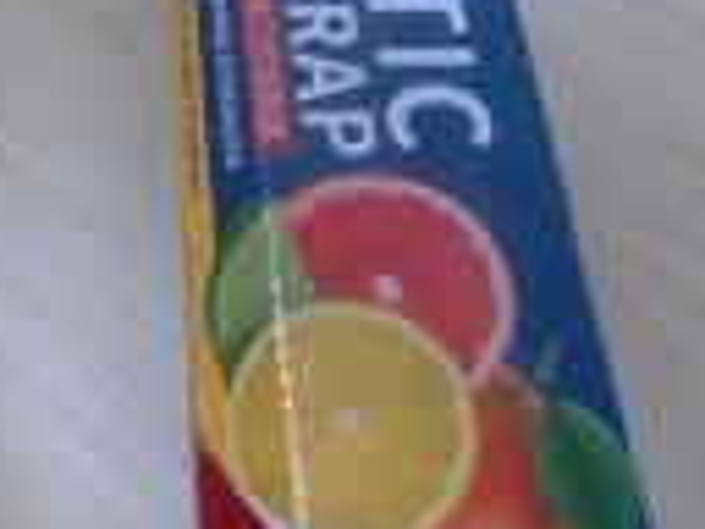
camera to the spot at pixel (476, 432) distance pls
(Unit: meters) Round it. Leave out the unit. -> 0.13
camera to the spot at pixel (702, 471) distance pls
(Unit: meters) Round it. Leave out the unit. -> 0.19
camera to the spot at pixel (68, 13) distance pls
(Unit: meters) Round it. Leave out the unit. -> 0.25
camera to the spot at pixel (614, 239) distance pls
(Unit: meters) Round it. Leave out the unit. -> 0.22
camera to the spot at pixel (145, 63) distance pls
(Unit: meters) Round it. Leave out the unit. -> 0.24
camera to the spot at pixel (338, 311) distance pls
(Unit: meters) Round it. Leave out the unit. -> 0.14
